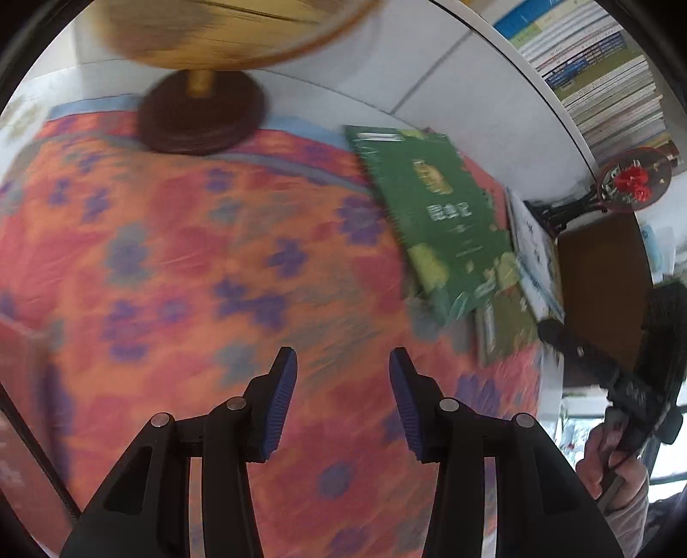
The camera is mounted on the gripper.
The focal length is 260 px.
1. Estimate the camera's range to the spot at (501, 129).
Around 277 mm.
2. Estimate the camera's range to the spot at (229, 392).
Around 150 mm.
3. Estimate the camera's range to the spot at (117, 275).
Around 129 mm.
